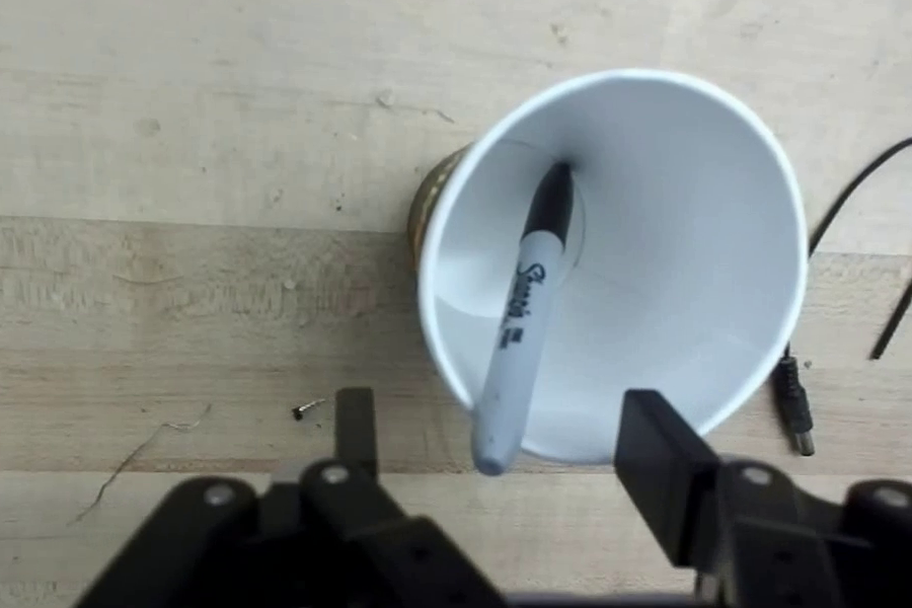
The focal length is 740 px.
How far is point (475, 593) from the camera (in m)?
0.088
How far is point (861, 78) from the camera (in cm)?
26.8
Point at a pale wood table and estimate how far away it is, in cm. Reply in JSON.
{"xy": [18, 384], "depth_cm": 26.4}
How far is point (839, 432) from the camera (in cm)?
30.7
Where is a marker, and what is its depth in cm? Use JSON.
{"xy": [523, 313], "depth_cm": 18.2}
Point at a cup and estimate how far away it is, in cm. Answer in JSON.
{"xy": [711, 243], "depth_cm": 18.9}
